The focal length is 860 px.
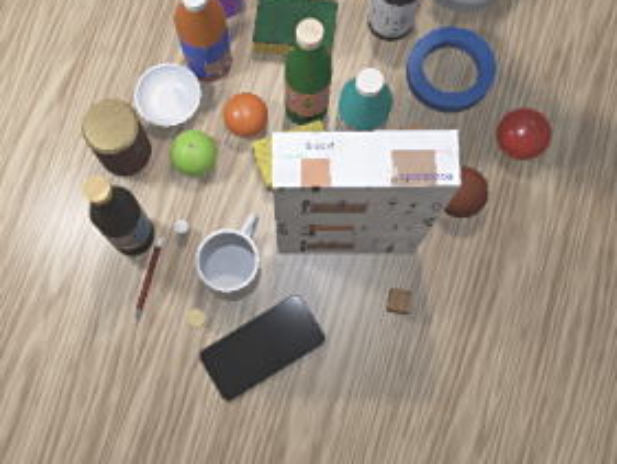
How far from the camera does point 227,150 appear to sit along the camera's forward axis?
117.9 centimetres

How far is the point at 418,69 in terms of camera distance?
1.183 meters

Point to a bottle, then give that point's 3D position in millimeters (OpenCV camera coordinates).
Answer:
(363, 104), at (62, -149, 1020)

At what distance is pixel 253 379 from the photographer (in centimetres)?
110.3

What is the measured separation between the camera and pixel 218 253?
1.142 m

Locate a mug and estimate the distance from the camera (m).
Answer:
[231,262], 1.140 m

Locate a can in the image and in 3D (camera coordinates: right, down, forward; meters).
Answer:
[117, 137], at (-0.241, -0.119, 1.065)

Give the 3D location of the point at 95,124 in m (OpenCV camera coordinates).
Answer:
(-0.270, -0.137, 1.068)

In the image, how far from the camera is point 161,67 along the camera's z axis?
3.860 ft

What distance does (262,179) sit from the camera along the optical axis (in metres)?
1.161

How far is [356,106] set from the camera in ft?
3.368

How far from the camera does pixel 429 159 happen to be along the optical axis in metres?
0.841
